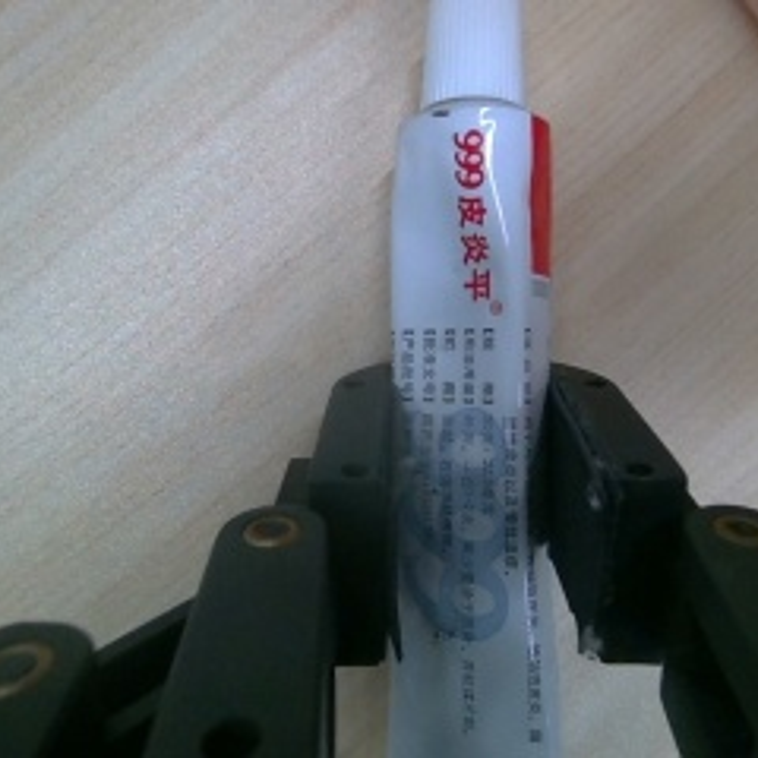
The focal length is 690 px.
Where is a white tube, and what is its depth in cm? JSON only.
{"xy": [475, 671], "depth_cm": 9.0}
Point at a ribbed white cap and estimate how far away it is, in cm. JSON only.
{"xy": [472, 64], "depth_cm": 8.5}
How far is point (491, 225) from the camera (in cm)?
8.5
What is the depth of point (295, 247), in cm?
10.7
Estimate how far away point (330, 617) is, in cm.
6.6
